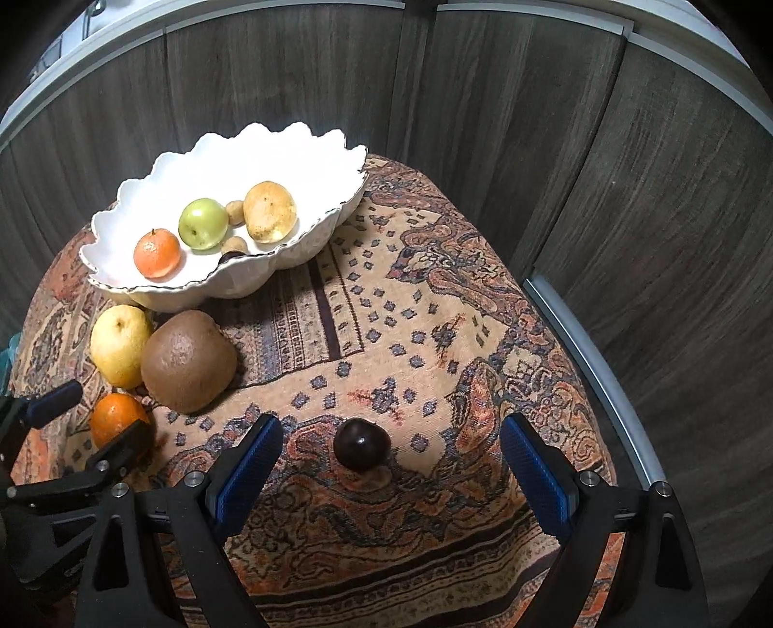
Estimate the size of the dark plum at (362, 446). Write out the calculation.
Actual size ≈ 3.0 cm
Edge pixels: (334, 436), (388, 455)
Size in the image = √((388 - 334)² + (455 - 436)²) = 57 px
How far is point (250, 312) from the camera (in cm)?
20.6
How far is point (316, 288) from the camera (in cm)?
22.4
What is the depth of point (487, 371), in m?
0.18
